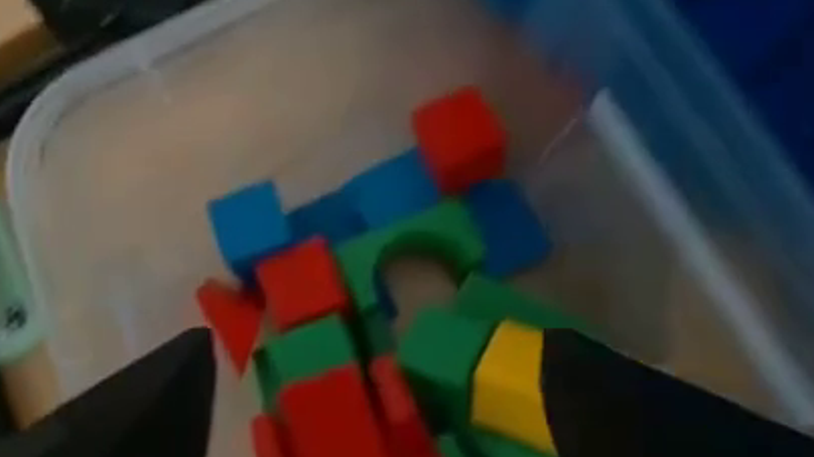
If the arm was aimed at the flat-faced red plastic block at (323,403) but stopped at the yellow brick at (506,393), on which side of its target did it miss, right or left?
right
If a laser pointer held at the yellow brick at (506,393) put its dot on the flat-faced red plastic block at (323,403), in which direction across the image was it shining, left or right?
left
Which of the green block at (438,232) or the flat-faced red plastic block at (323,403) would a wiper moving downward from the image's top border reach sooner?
the green block
